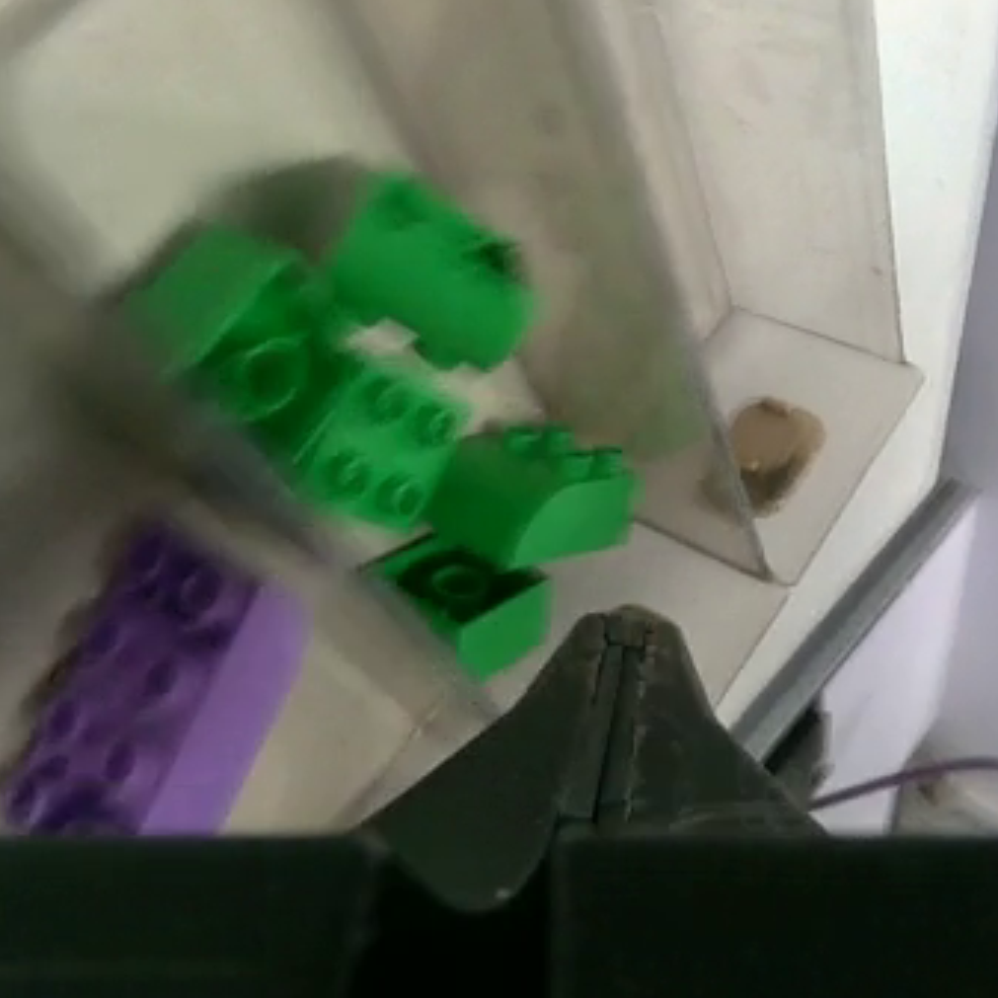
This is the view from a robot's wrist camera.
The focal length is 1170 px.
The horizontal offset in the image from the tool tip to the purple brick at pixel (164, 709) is 3.1 inches left.
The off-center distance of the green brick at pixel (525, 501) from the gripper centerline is 1.1 inches left.
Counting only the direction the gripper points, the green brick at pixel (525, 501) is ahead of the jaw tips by 3.2 inches.
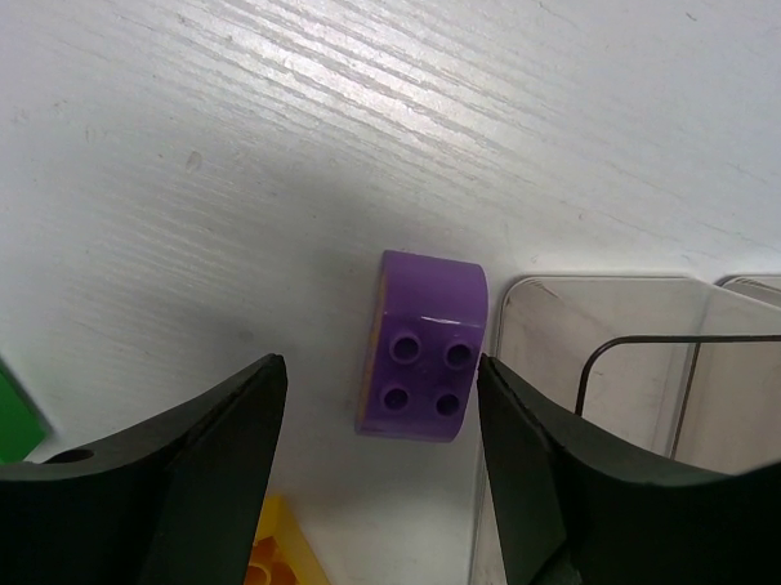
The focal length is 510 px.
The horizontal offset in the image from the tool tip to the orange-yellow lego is 1.3 inches left.
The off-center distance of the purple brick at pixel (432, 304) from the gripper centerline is 0.6 inches right.
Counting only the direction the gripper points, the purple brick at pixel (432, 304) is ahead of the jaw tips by 0.6 inches.
